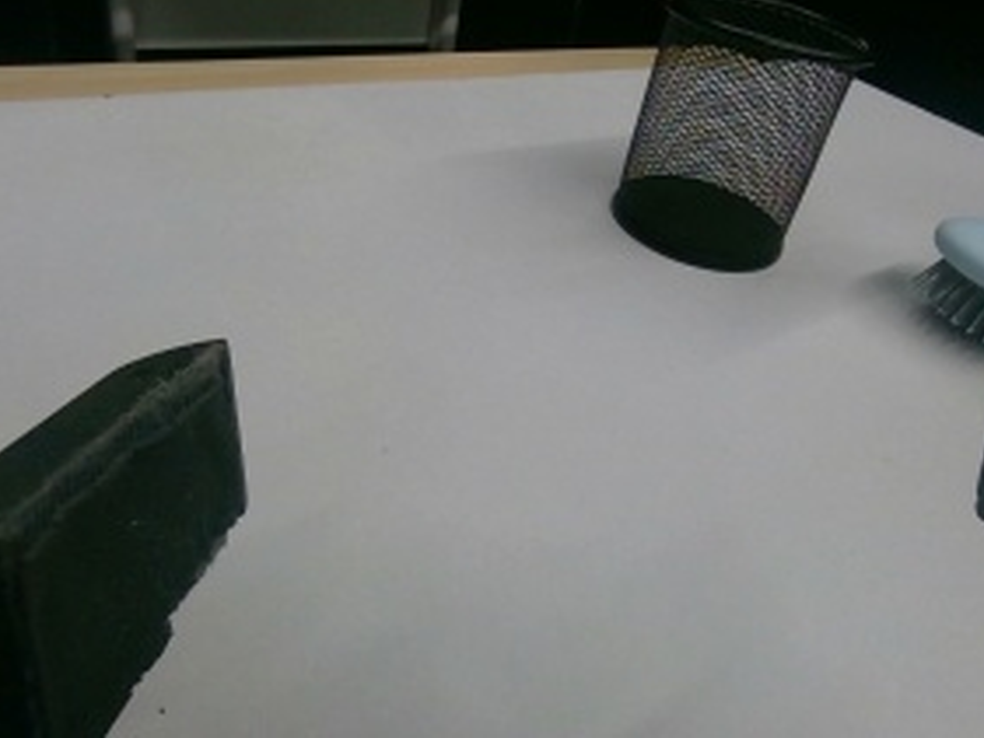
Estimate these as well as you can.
> What's the cup at (758, 64)'s width?
~7.6 cm
> What's the overall length of the cup at (758, 64)?
~12.2 cm
> what is distance of the cup at (758, 64) to the camera
~28.4 cm
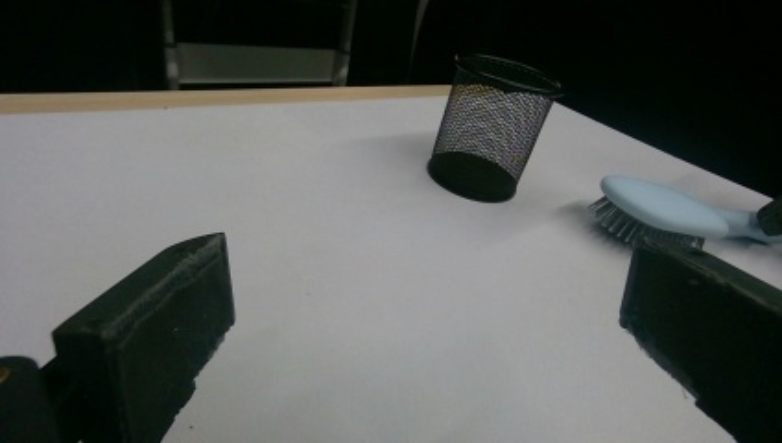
> what is distance of the cup at (504, 93) to the camera
~28.8 cm
